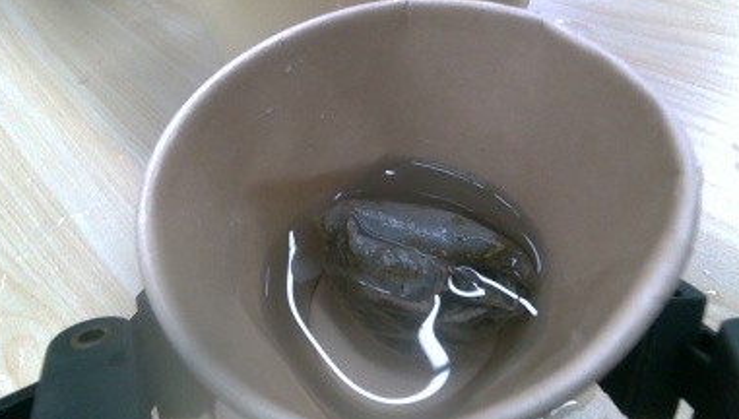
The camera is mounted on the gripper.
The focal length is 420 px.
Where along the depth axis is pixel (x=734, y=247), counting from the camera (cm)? 13.9 centimetres
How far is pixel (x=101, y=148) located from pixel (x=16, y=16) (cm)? 15.5 centimetres
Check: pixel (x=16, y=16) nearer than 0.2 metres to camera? No
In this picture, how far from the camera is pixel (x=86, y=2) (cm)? 25.7 centimetres
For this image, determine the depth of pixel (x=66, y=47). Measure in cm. 23.0 centimetres
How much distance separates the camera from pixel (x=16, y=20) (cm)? 25.1 centimetres
